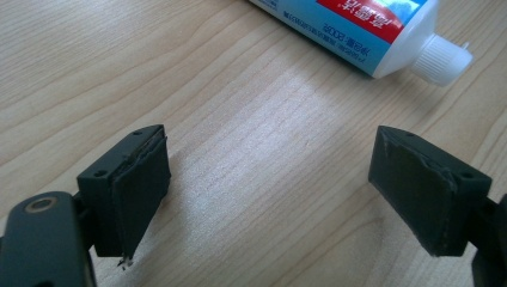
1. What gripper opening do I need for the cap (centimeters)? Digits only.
1.7
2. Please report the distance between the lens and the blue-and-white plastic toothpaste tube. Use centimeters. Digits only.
10.6
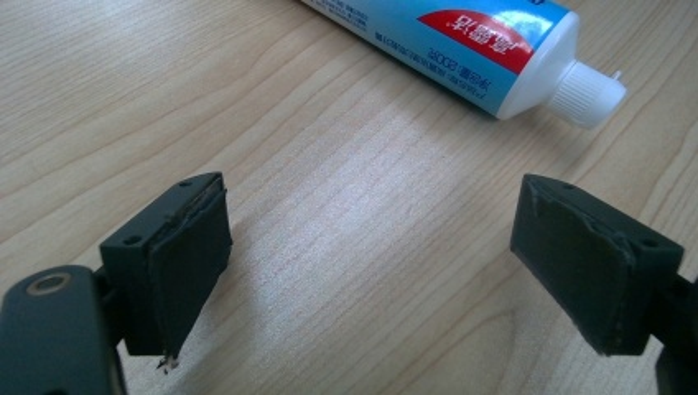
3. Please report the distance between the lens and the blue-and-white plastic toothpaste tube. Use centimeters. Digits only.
10.9
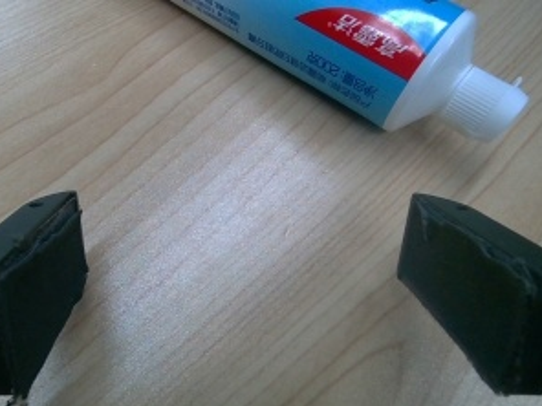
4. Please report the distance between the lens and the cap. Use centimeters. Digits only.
10.9
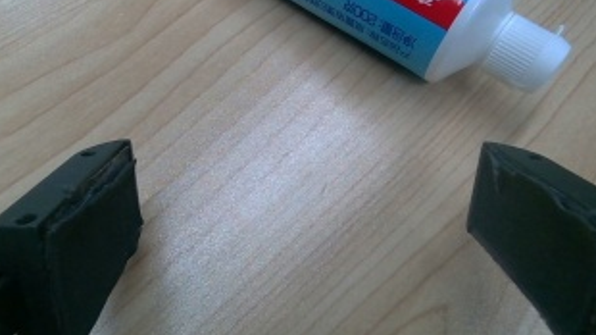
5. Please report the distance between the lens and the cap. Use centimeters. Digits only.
10.9
